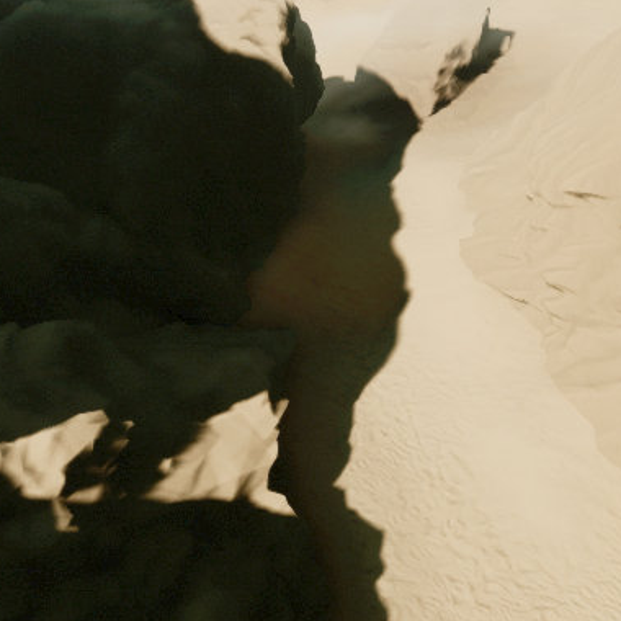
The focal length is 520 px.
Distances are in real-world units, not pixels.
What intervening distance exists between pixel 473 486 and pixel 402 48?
29812mm

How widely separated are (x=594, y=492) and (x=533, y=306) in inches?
268

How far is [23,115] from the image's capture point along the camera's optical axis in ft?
80.0

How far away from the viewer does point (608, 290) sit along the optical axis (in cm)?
1446

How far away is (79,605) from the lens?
35.1 ft

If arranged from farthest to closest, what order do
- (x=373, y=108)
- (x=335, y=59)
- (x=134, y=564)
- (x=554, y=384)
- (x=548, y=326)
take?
1. (x=335, y=59)
2. (x=373, y=108)
3. (x=548, y=326)
4. (x=554, y=384)
5. (x=134, y=564)

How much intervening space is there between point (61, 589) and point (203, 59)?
2088 centimetres

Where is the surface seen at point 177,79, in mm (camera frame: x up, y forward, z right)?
(10158, 23668, -5665)

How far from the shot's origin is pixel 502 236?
2015 cm

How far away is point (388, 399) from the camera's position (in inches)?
778

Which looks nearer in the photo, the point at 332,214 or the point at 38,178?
the point at 38,178

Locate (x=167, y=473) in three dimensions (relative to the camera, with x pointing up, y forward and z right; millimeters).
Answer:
(-4141, 14122, -3540)

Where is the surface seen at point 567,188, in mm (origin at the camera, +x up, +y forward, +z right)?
(3519, 14135, 7448)

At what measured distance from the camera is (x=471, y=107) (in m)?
33.6

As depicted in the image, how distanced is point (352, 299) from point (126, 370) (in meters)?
10.6

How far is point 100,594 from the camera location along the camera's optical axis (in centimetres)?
1112

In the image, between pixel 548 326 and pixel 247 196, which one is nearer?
pixel 548 326

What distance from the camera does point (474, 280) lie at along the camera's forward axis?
20.8 meters

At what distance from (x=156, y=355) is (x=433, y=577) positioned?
11.1 metres

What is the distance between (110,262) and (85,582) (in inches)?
555

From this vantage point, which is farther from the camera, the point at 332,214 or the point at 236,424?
the point at 332,214

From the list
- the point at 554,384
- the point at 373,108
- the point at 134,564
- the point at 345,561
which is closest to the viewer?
the point at 134,564

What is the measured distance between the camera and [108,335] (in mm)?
19785
